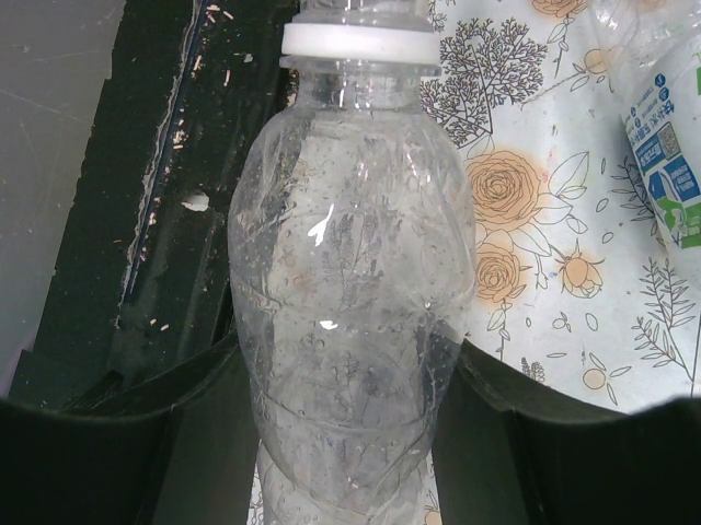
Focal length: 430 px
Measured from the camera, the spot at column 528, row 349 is 200 mm away.
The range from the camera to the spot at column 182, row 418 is 70 mm.
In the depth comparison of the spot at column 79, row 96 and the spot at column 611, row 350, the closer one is the spot at column 611, row 350.
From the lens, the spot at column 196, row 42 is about 262 mm away.
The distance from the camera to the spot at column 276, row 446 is 95 mm.
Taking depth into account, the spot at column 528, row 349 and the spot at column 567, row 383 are 22 mm apart.
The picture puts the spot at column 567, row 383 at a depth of 194 mm.
